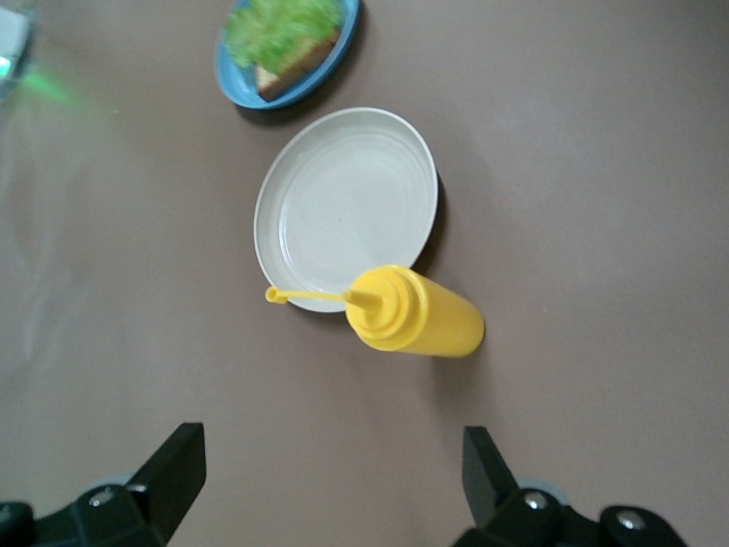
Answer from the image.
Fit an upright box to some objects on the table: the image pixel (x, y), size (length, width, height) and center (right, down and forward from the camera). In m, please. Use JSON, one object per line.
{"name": "yellow squeeze bottle", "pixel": [391, 308], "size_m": [0.066, 0.042, 0.162], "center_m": [0.034, 0.036, 0.290]}

